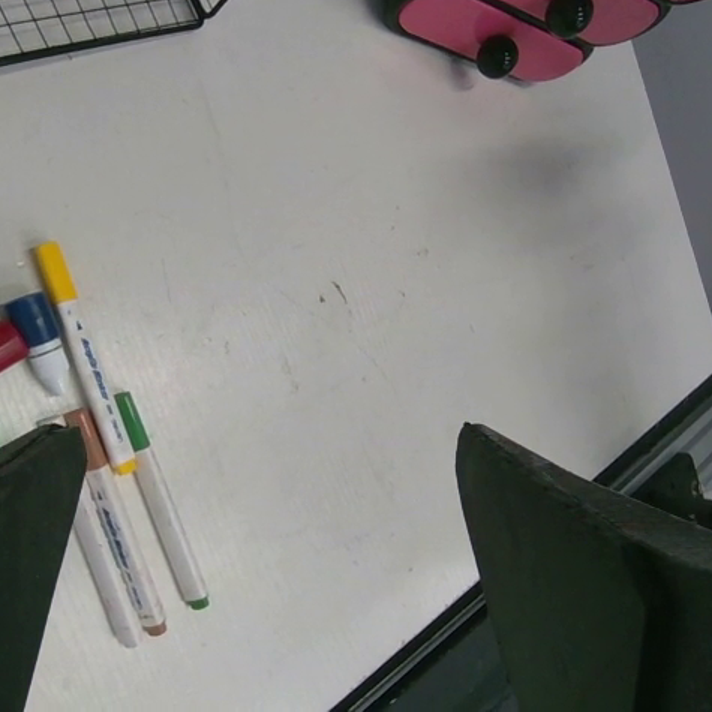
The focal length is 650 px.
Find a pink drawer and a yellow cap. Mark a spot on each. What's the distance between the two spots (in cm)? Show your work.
Pink drawer: at (531, 51), depth ≈ 50.4 cm
Yellow cap: at (59, 281), depth ≈ 32.1 cm
Gap across the image ≈ 36.7 cm
Depth gap = 50.4 − 32.1 = 18.3 cm
Straight-line distance = √(gap across the image² + depth gap²) = √(36.7² + 18.3²) = 41.0 cm
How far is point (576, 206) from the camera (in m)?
0.588
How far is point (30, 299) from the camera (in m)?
0.305
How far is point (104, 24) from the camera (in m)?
0.357
